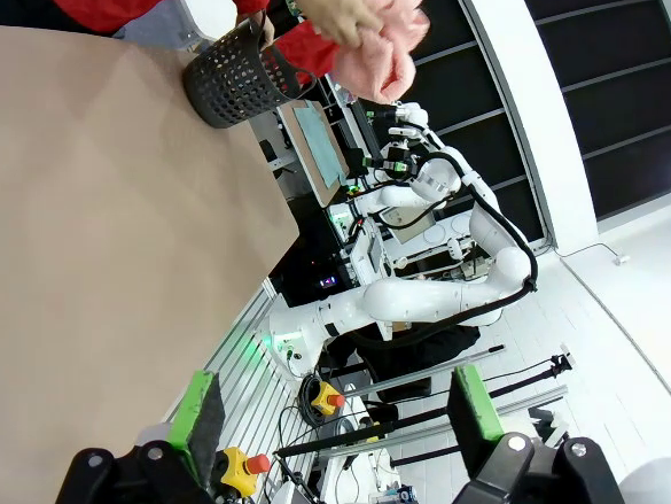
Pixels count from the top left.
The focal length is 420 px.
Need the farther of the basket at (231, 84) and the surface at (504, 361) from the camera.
The surface at (504, 361).
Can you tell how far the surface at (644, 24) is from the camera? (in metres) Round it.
Around 3.40 metres.
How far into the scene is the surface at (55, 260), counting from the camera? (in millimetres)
Around 412 millimetres.
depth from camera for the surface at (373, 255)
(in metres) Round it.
Around 2.62 metres.
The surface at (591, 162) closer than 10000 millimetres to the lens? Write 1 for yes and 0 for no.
1
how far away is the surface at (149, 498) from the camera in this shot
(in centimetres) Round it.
Around 10 centimetres.
